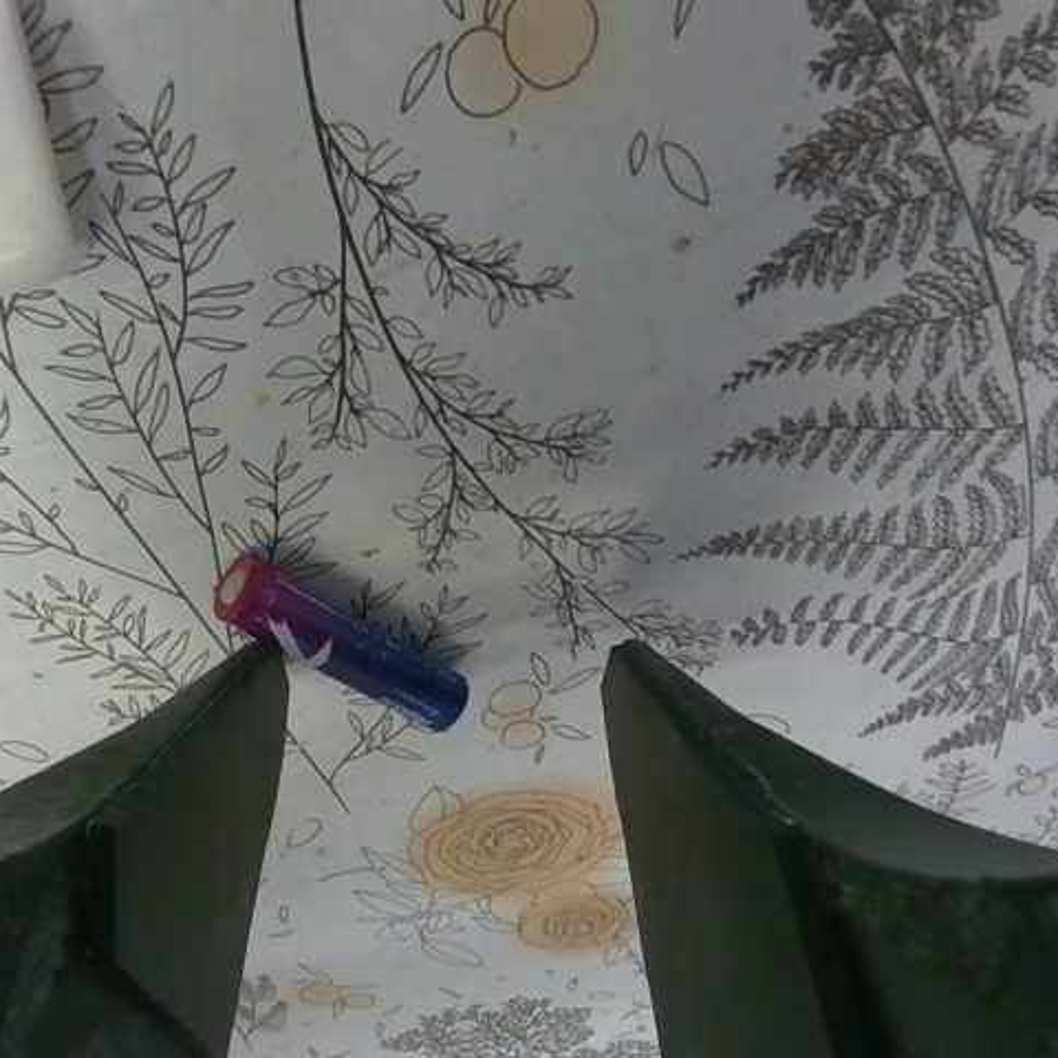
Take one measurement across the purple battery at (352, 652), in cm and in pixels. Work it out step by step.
Actual span ≈ 4.5 cm
Opposite edges: (221, 579), (461, 713)
Span in the image = √((461 − 221)² + (713 − 579)²) = 275 px
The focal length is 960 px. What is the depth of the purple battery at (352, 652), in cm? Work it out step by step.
Depth = focal length × actual span / span in the image = 960 × 4.5 / 275 = 15.7 cm
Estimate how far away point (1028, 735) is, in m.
0.190
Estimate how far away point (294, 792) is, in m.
0.178
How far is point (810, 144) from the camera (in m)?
0.105
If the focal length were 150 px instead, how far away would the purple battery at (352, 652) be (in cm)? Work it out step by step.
Depth = focal length × actual span / span in the image = 150 × 4.5 / 275 = 2.5 cm
